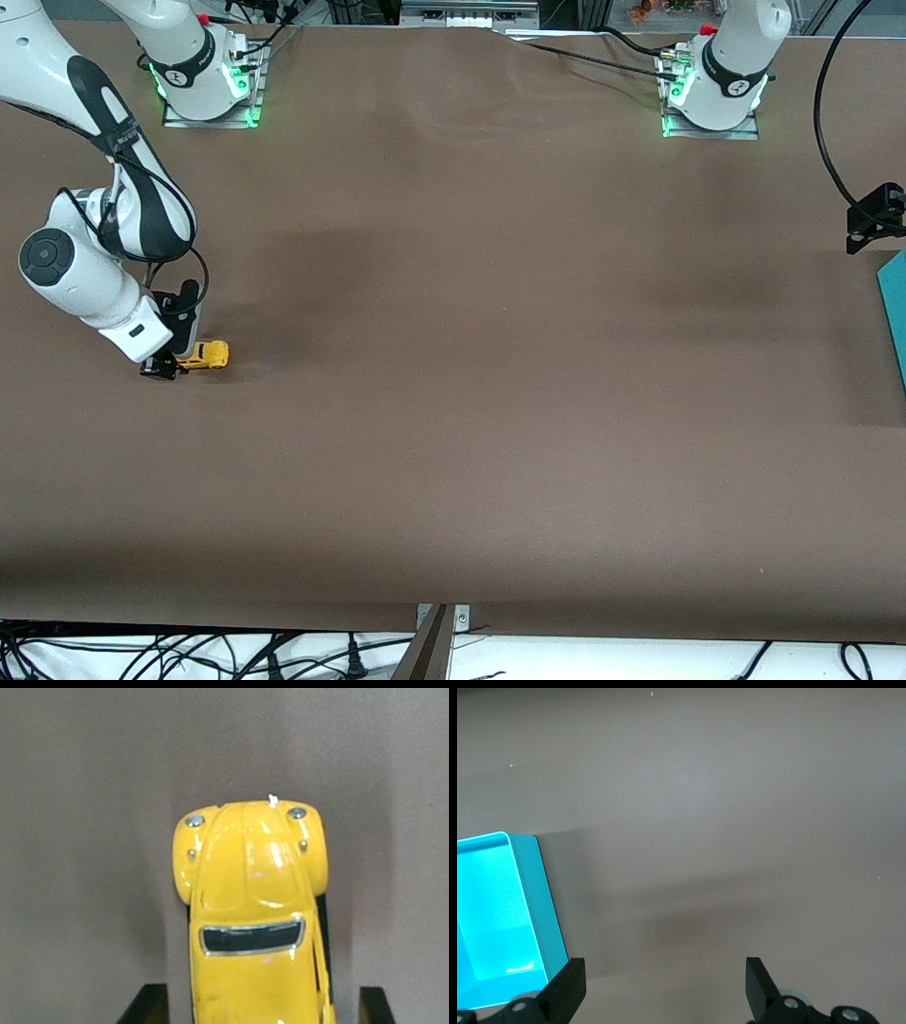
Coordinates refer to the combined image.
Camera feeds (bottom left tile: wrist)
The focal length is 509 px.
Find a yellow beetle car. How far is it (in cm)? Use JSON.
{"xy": [259, 954], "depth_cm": 13.7}
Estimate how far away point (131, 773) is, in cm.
16.9
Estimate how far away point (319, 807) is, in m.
0.173
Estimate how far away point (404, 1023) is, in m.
0.180
